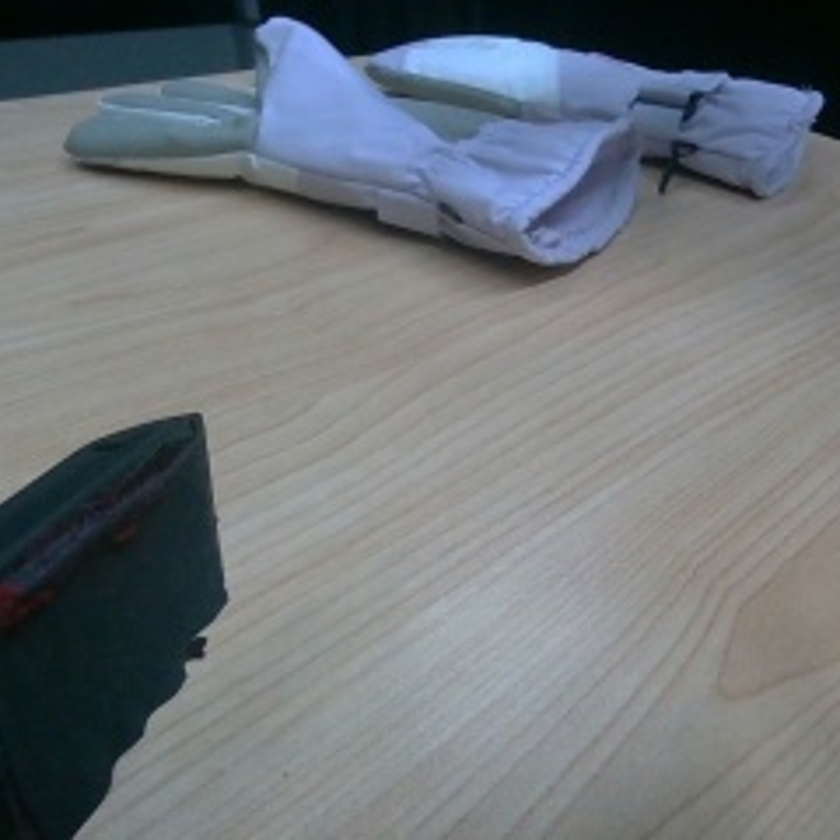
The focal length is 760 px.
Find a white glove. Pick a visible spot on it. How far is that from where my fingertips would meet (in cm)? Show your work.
Where the fingertips would meet: pixel (583, 470), depth ~ 11.4 cm
White glove: pixel (722, 124), depth ~ 36.3 cm
Ahead = object depth - fingertip depth = 36.3 - 11.4 = 24.9 cm
Right of the fingertips ~ 8.8 cm
Down from the fingertips ~ -15.0 cm
Straight-line distance = sqrt(ahead**2 + right**2 + down**2) = sqrt(24.9**2 + 8.8**2 + (-15.0)**2) = 30.4 cm
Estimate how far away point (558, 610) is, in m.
0.162
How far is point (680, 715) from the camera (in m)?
0.143
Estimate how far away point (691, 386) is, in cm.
23.3
